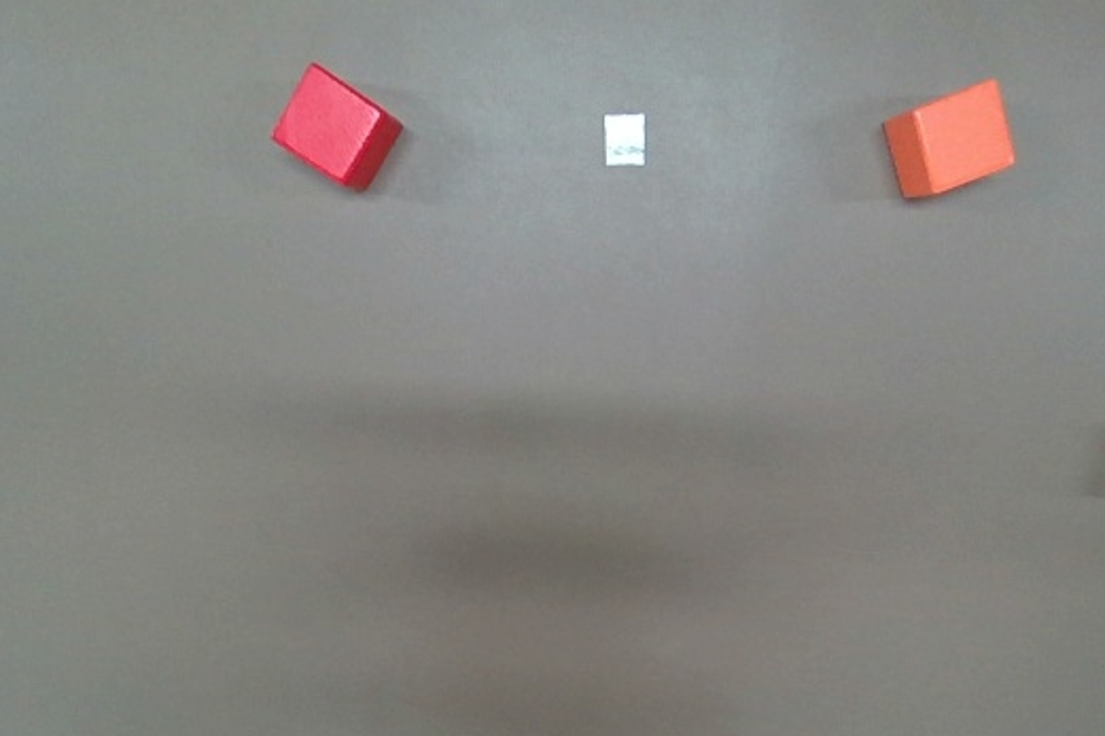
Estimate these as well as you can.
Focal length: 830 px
Query: Compute the depth of the angle in camera coordinates.
Result: 46 centimetres
Query: Teleop here, how wide is the angle so I can set the jaws?
Result: 6 centimetres
